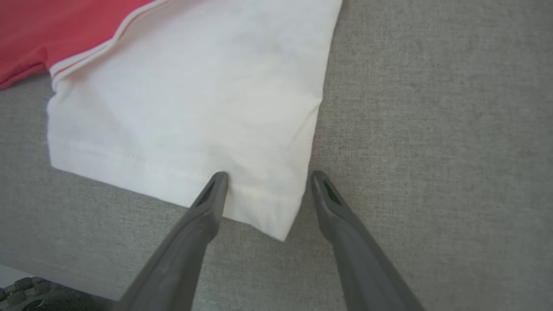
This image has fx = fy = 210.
depth of the white sleeve at column 194, row 95
I need it in centimeters. Roughly is fine.
=> 10
From where this photo was taken, how far away is the surface at column 305, row 279? I need it in centimeters. Roughly is fine.
=> 10
Tell me the distance from the viewpoint to the surface at column 177, row 62. I need it in centimeters. Roughly is fine.
=> 11
How far is the surface at column 389, row 224 from me, looking through this camera? I need it in centimeters. Roughly is fine.
=> 9
